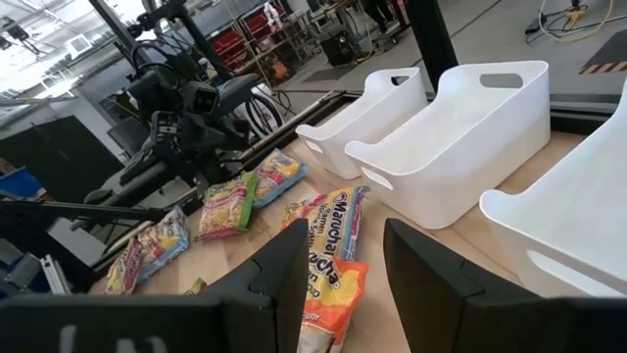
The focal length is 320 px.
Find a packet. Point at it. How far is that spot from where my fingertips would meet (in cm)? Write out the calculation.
Where the fingertips would meet: at (346, 234), depth ~ 10.9 cm
Packet: at (279, 171), depth ~ 57.2 cm
Forward = object depth - fingertip depth = 57.2 - 10.9 = 46.3 cm
Right of the fingertips ~ -7.5 cm
Down from the fingertips ~ -3.5 cm
Straight-line distance = sqrt(forward**2 + right**2 + down**2) = sqrt(46.3**2 + (-7.5)**2 + (-3.5)**2) = 47.0 cm
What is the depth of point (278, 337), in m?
0.065
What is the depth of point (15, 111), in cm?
421.2
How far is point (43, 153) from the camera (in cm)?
415.3
